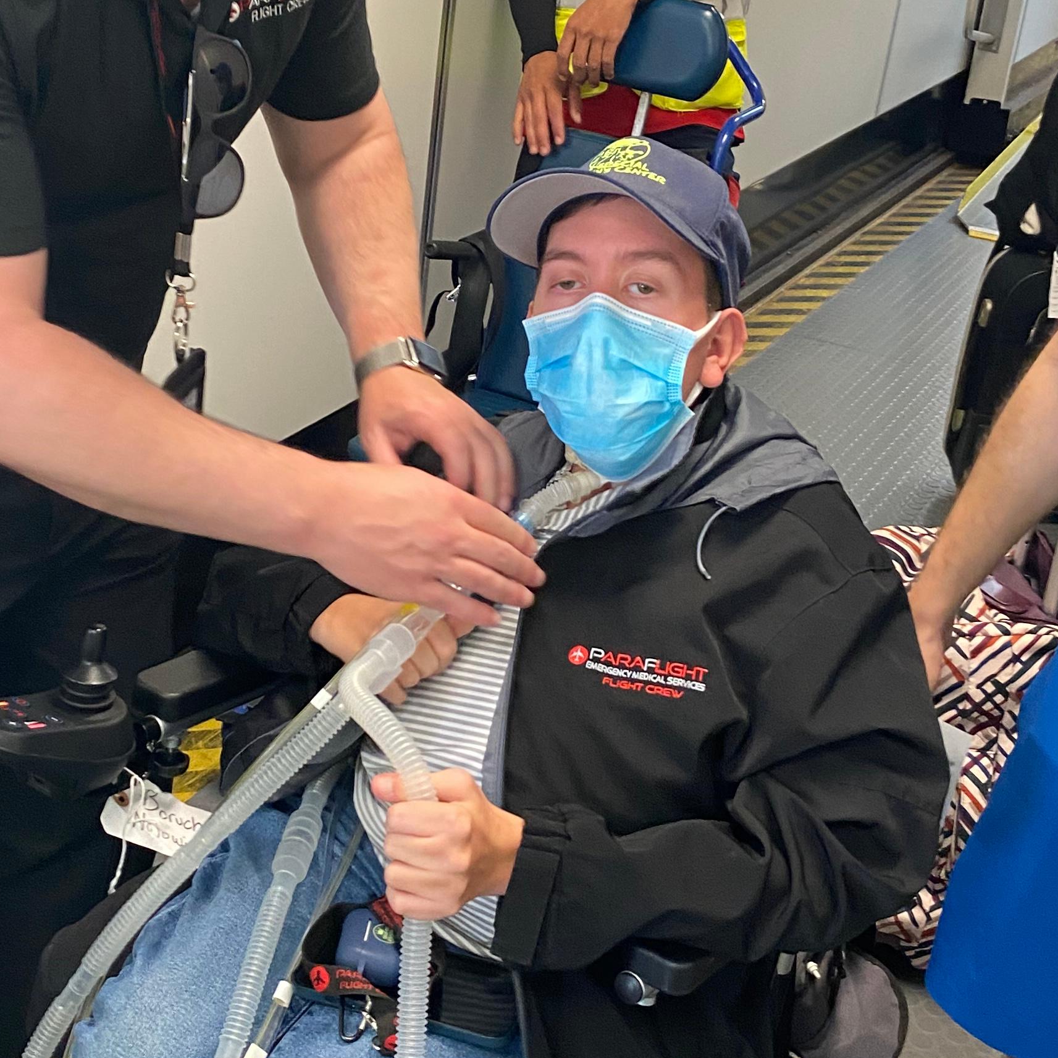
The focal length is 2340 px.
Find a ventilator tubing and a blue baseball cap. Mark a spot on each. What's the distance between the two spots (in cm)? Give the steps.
Ventilator tubing: at (239, 1028), depth ≈ 174.6 cm
Blue baseball cap: at (647, 188), depth ≈ 186.6 cm
Offset in the image plane ≈ 71.3 cm
Depth offset = 186.6 − 174.6 = 12.0 cm
Total distance = √(offset in the image plane² + depth offset²) = √(71.3² + 12.0²) = 72.3 cm
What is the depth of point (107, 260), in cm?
189.0
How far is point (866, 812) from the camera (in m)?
1.768
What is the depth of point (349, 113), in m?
2.111
